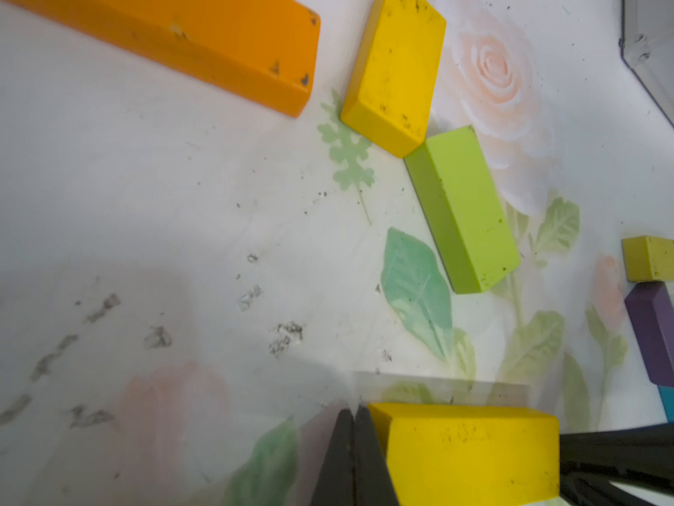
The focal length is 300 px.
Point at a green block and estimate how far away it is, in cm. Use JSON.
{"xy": [448, 167], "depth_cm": 11.8}
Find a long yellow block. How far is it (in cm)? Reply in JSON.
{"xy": [658, 260], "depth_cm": 20.7}
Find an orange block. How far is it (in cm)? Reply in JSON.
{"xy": [246, 45], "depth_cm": 8.3}
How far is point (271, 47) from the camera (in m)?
0.09
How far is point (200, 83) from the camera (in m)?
0.09
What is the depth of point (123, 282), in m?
0.07
